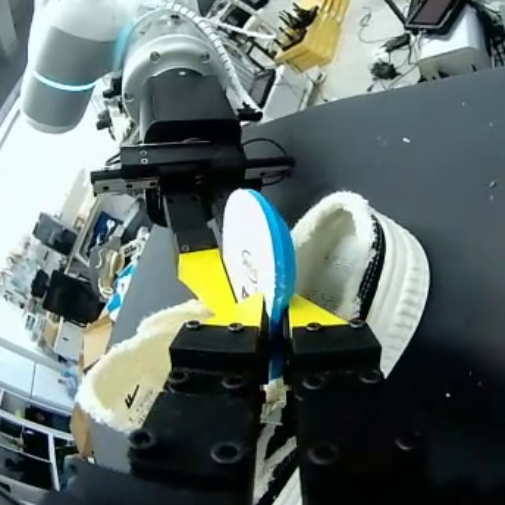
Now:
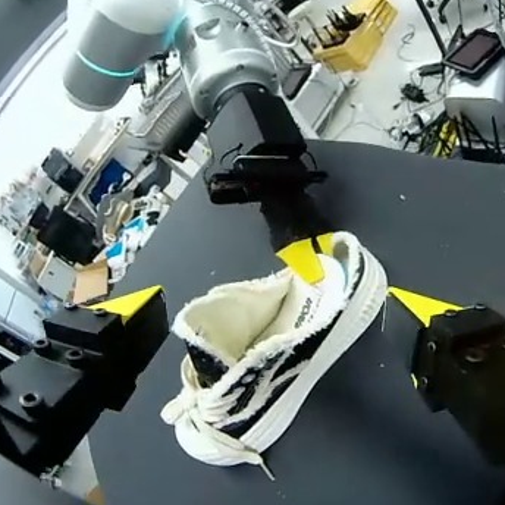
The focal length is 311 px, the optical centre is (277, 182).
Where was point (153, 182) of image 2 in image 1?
[139, 224]
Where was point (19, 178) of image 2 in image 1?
[14, 250]
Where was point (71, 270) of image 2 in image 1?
[81, 332]
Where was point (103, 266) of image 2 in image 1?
[108, 321]
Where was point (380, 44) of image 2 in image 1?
[340, 33]
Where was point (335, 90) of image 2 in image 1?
[304, 88]
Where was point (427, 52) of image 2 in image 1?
[389, 28]
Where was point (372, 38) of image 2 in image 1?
[330, 30]
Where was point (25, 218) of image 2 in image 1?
[28, 288]
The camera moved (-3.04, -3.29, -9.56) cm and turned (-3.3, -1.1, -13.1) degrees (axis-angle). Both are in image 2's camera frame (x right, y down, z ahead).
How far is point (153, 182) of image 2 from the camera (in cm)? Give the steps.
In image 1: (139, 224)
Lens distortion: too large to triangulate
Depth ≈ 160.4 cm
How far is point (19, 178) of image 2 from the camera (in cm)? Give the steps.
In image 1: (14, 250)
Lens distortion: too large to triangulate
Depth ≈ 345.7 cm
